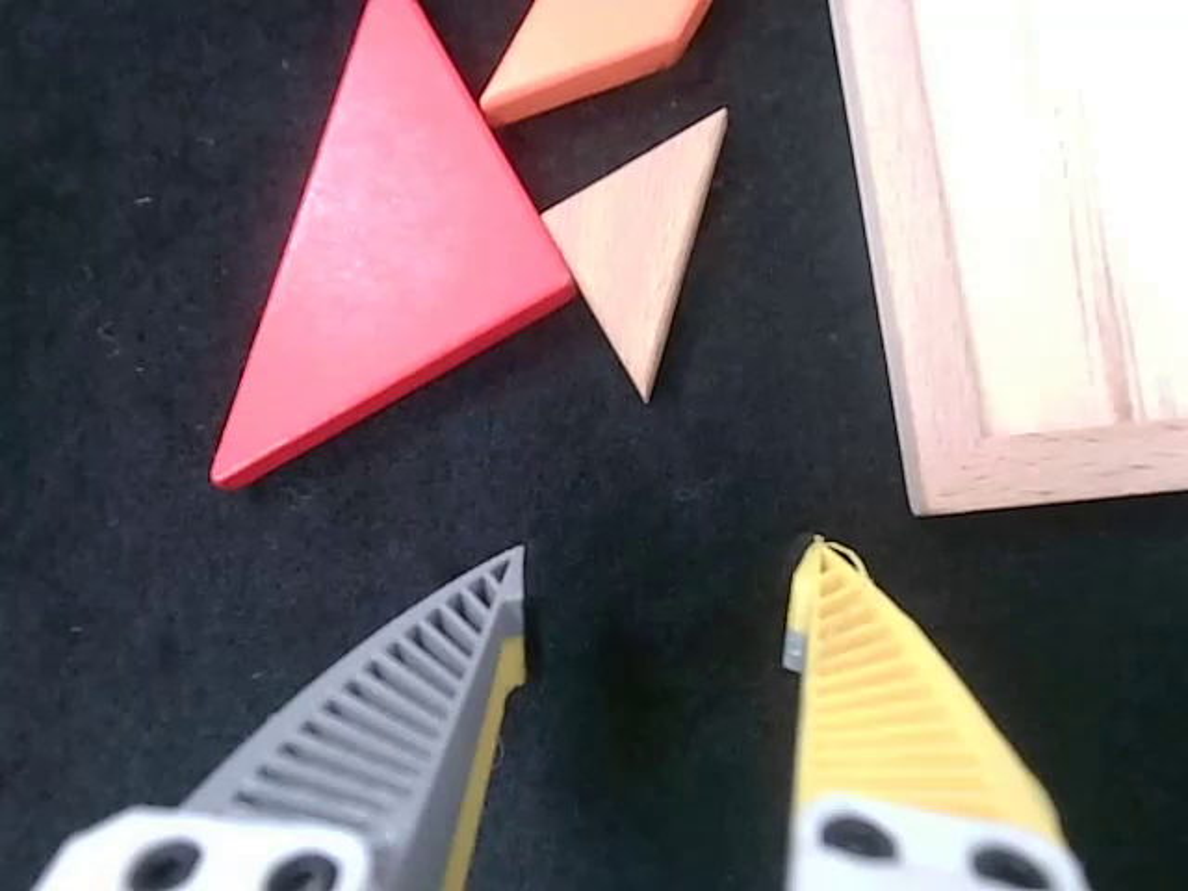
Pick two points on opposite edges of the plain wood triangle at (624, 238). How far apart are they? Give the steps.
True span: about 2.5 cm
Edges: (542, 215), (689, 257)
Apparent span = sqrt((689 - 542)^2 + (257 - 215)^2) = 153 px
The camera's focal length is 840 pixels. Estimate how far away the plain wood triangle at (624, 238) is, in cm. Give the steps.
Distance = focal length * true span / apparent span = 840 * 2.5 / 153 = 13.7 cm
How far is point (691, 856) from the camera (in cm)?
12.9
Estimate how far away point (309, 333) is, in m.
0.140
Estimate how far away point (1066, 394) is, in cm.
12.8
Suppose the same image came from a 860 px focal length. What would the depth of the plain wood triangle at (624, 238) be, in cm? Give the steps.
Distance = focal length * true span / apparent span = 860 * 2.5 / 153 = 14.1 cm
